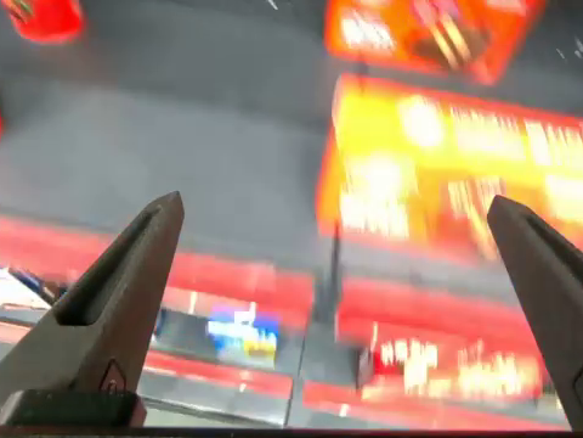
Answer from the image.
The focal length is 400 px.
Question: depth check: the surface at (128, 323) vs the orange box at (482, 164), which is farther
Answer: orange box at (482, 164)

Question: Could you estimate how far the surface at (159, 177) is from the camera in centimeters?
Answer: 31.9

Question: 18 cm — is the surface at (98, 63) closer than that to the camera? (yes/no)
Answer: no

